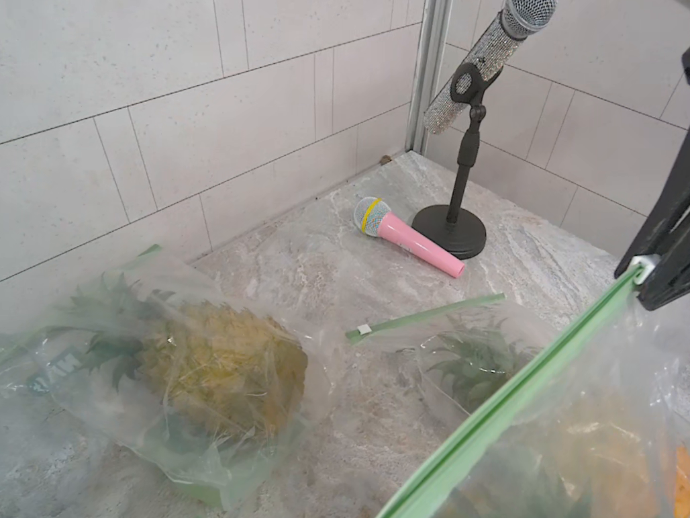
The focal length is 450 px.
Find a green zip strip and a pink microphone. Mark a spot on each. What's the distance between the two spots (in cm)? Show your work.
Green zip strip: pixel (357, 336), depth ≈ 52.8 cm
Pink microphone: pixel (375, 219), depth ≈ 63.2 cm
Difference across the image ≈ 15.1 cm
Depth difference = 63.2 − 52.8 = 10.4 cm
Total distance = √(difference across the image² + depth difference²) = √(15.1² + 10.4²) = 18.3 cm
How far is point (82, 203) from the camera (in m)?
0.49
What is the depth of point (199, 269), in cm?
58.7
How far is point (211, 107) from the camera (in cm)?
54.1
